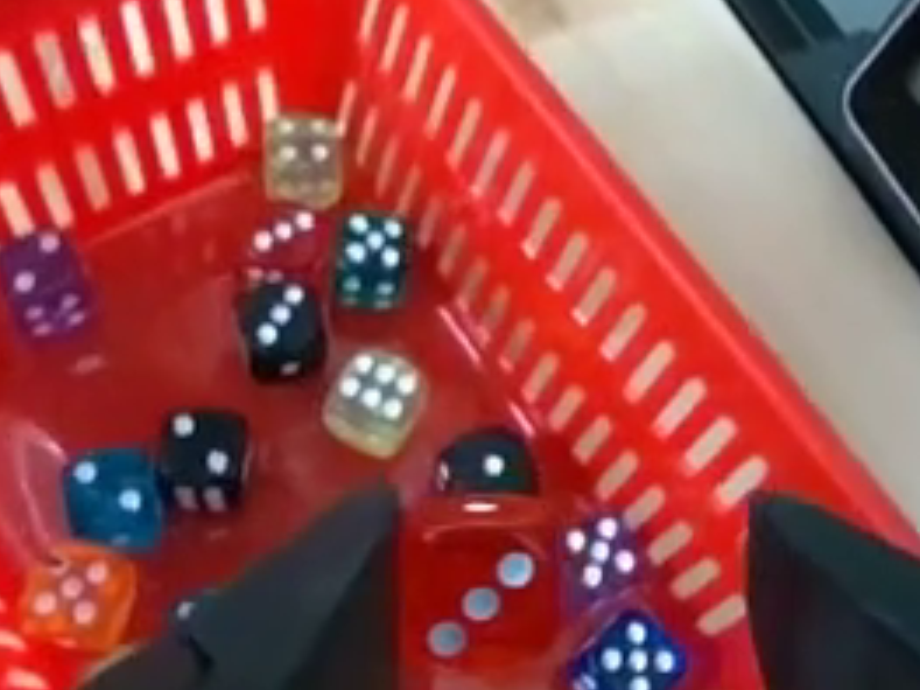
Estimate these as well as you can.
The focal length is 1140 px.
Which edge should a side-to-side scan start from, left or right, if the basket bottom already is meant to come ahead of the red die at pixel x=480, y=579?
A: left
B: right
A: left

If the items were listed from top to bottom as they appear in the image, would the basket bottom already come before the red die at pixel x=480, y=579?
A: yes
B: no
A: yes

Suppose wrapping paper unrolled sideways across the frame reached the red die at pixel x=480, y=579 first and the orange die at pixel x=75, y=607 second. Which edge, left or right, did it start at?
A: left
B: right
B: right

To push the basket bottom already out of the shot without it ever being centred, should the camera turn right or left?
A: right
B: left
A: right

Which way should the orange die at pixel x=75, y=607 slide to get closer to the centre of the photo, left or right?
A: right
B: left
A: right

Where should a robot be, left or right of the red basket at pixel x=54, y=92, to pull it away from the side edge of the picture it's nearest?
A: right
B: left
A: right

